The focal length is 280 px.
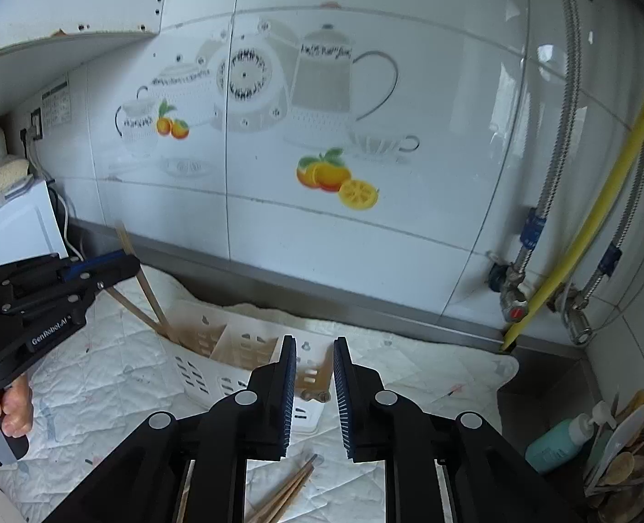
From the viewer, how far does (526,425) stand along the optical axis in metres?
0.33

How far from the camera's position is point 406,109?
0.26 metres

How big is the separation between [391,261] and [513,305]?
0.17 m

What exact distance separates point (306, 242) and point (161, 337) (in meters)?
0.22

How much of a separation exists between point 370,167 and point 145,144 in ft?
1.12

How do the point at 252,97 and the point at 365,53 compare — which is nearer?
the point at 365,53

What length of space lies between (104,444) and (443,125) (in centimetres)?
57.5

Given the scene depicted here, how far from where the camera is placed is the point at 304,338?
295 mm

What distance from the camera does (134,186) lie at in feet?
1.30

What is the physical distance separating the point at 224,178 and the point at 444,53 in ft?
1.02

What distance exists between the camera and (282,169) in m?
0.33

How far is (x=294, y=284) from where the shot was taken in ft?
1.32

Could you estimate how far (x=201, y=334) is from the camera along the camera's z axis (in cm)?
31.5

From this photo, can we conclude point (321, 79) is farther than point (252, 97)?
No

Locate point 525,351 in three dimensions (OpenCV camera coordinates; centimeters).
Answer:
(31.8, 13.4, 33.8)

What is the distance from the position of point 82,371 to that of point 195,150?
0.40 metres

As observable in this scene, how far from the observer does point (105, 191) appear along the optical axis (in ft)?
1.38

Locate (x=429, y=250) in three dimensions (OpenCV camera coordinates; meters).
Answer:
(0.135, -0.014, 0.336)

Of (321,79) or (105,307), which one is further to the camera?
(105,307)

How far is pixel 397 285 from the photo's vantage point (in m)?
0.38

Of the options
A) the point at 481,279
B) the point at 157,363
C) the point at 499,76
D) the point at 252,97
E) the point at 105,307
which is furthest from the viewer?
the point at 105,307

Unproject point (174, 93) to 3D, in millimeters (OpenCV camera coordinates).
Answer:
(-198, -234, 296)

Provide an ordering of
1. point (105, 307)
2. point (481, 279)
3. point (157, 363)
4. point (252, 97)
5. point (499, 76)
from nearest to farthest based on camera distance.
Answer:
point (499, 76) < point (252, 97) < point (481, 279) < point (157, 363) < point (105, 307)
